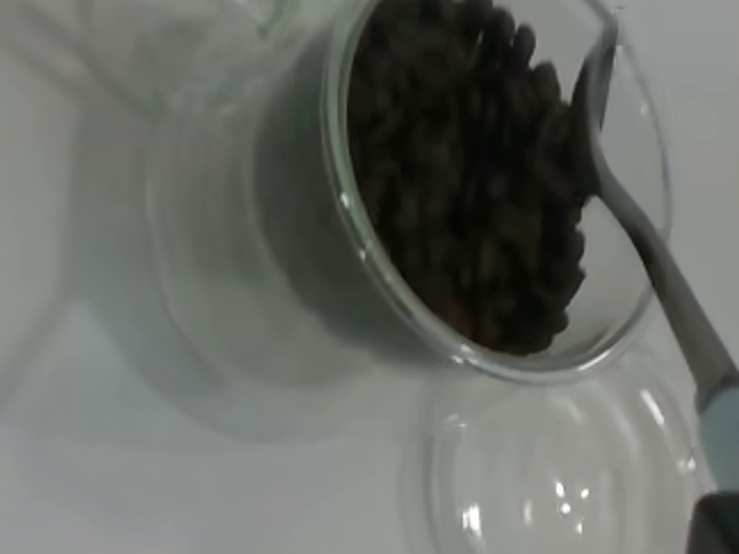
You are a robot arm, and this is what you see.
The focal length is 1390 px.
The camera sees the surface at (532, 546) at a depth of thirty-five centimetres.
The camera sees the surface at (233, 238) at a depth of thirty-one centimetres.
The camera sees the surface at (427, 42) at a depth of twenty-seven centimetres.
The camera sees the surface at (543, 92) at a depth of twenty-eight centimetres.
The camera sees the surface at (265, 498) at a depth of thirty centimetres.
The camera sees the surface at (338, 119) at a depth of twenty-four centimetres.
